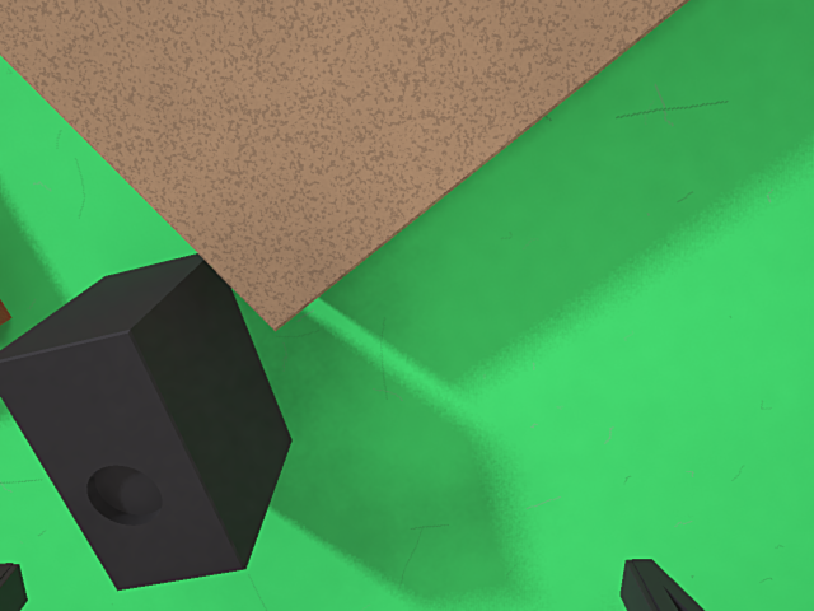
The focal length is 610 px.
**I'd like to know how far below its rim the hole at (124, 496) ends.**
roughly 0.4 cm

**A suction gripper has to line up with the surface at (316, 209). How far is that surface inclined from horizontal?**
roughly 0 degrees

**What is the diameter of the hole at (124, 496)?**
roughly 1.8 cm

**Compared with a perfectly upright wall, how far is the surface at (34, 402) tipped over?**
roughly 90 degrees

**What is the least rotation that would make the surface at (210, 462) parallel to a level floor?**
roughly 90 degrees

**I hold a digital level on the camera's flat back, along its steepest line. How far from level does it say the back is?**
roughly 24 degrees

